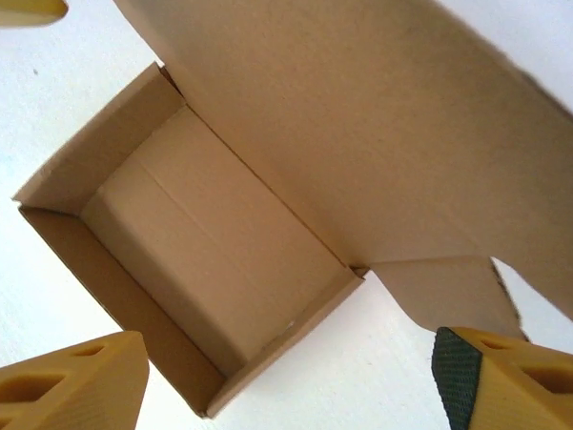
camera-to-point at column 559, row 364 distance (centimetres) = 7.1
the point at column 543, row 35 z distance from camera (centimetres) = 21.0
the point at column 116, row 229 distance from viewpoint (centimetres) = 22.1
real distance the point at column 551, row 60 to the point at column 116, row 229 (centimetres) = 27.2
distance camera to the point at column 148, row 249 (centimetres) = 22.0
